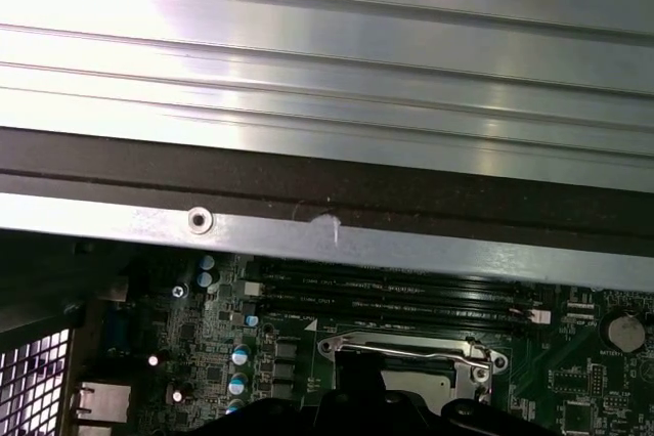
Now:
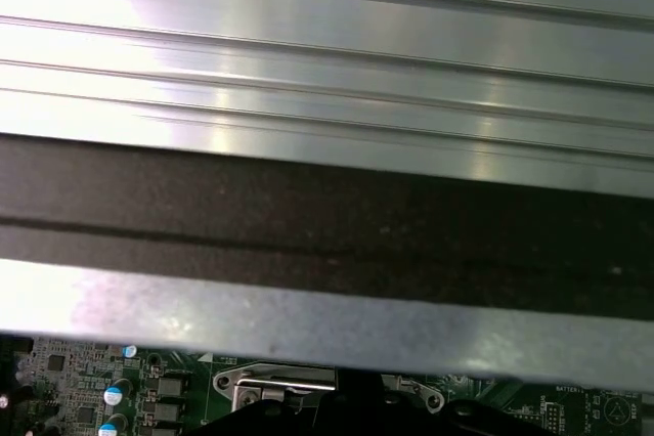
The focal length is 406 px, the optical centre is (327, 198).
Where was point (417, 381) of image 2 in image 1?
[486, 345]
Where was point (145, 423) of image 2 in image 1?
[262, 380]
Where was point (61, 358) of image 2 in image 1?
[191, 327]
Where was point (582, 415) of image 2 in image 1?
[622, 374]
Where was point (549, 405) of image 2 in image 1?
[594, 366]
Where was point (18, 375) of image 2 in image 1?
[157, 341]
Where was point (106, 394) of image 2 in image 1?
[234, 356]
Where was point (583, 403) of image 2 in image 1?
[623, 364]
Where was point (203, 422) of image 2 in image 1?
[309, 379]
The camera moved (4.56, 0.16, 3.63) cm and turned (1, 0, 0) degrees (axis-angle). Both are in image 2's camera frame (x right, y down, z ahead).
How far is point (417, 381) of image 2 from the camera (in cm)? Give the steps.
In image 1: (486, 345)
Lens distortion: small
Without the rotation = (486, 345) rotated by (-1, 0, 0) degrees = (487, 353)
Disparity in x = 487 - 417 = 70 px
Pixels from centre = 487 - 327 = 160 px
Depth = (focal length * move right - pixels from centre * move ahead) / disparity = (406 * 4.56 - 160 * 3.63) / 70 = (1851.36 - 580.8) / 70 = 1270.56 / 70 = 18.2 cm
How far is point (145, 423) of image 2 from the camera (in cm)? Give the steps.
In image 1: (262, 380)
Lens distortion: small
Without the rotation = (262, 380) rotated by (-1, 0, 0) degrees = (261, 389)
Disparity in x = 261 - 145 = 116 px
Pixels from centre = 261 - 327 = -66 px
Depth = (focal length * move right - pixels from centre * move ahead) / disparity = (406 * 4.56 - (-66) * 3.63) / 116 = (1851.36 - (-239.58)) / 116 = 2090.94 / 116 = 18.0 cm
